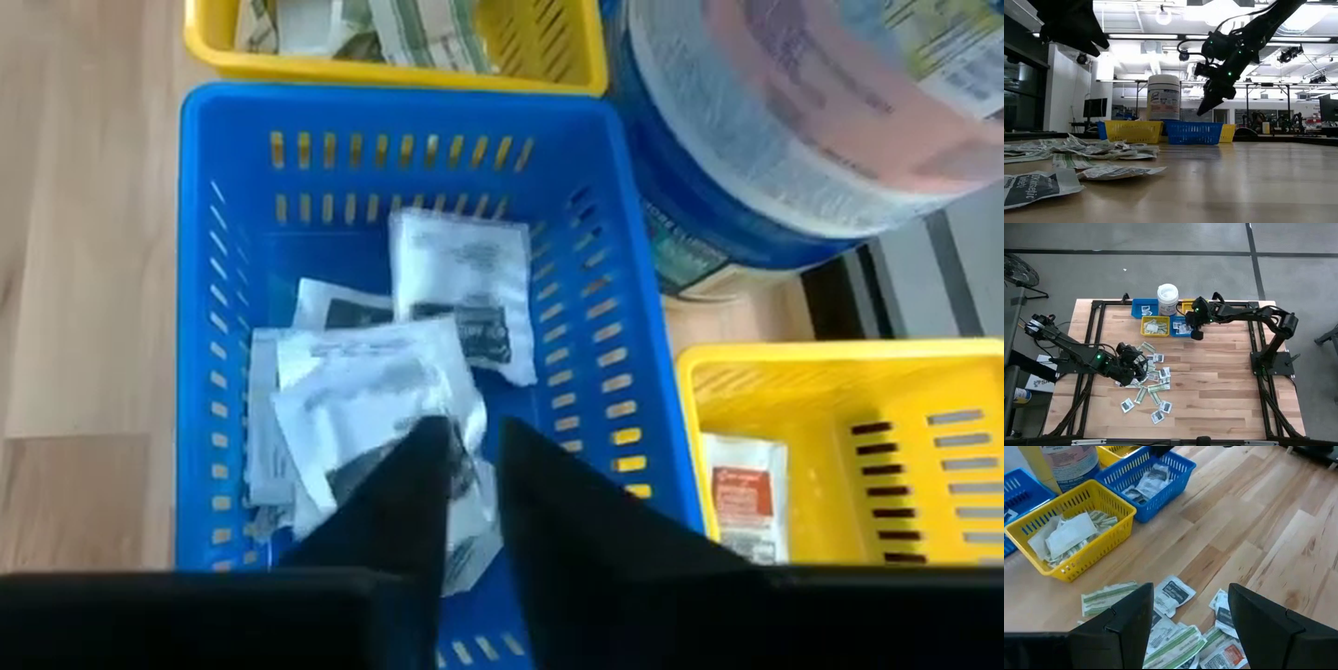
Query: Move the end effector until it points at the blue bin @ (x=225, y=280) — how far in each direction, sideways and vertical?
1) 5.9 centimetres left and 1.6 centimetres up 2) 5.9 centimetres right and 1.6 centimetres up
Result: 1)
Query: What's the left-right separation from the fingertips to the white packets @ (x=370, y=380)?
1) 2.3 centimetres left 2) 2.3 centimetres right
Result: 1)
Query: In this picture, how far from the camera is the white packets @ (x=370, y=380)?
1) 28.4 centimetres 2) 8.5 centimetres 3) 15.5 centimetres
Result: 3)
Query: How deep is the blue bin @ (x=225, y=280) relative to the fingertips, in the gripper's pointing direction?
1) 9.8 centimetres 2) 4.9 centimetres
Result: 2)
